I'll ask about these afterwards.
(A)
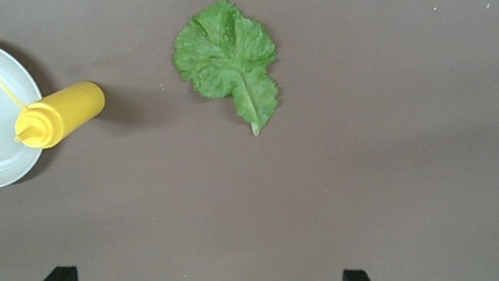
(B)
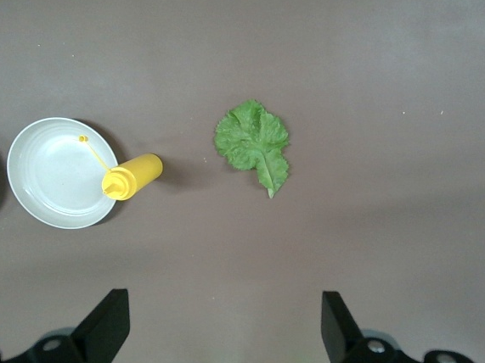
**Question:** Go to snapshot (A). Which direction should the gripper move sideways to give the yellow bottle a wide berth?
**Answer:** right

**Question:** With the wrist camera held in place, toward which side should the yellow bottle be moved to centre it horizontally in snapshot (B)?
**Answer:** right

